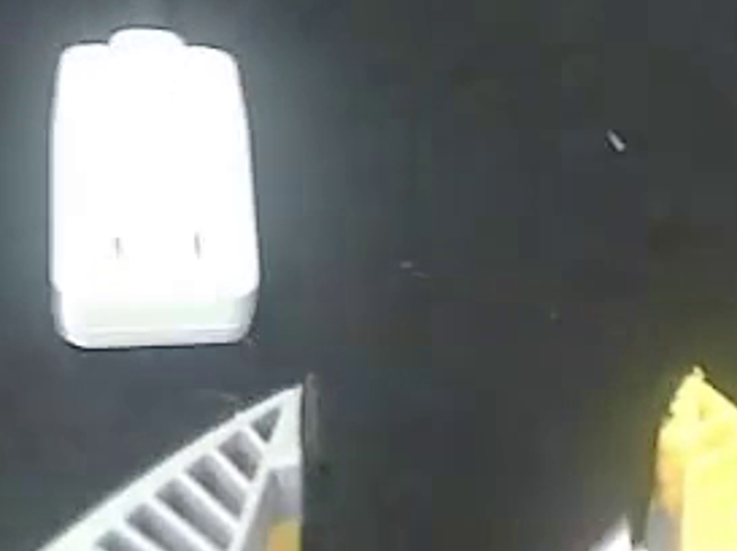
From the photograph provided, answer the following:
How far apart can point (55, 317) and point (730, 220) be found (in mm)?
137

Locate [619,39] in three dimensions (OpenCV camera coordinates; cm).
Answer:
(5.6, -5.3, 27.0)

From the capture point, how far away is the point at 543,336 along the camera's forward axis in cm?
23.1

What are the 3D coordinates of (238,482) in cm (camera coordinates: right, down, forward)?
(-1.1, 1.8, 10.9)

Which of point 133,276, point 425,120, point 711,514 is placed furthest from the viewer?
point 425,120

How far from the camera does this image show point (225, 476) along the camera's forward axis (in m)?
0.110

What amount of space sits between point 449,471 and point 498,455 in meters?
0.010

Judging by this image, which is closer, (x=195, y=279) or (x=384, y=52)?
(x=195, y=279)

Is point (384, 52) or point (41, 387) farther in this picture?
point (384, 52)

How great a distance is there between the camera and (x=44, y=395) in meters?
0.203

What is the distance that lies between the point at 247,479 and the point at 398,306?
11.2 centimetres

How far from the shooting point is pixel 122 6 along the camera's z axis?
240 millimetres

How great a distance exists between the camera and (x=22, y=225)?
0.215 meters

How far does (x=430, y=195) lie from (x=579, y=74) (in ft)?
0.164

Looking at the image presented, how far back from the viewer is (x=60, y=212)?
0.195 m

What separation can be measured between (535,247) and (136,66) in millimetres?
85

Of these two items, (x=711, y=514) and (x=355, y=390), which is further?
(x=355, y=390)

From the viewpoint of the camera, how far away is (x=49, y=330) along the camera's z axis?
20.8 cm

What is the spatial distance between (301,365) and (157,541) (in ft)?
0.373

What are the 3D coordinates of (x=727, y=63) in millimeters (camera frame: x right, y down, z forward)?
(81, -48, 274)

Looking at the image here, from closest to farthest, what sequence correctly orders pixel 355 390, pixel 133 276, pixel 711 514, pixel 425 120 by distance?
pixel 711 514
pixel 133 276
pixel 355 390
pixel 425 120

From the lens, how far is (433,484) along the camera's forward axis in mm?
210

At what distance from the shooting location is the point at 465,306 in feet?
0.752
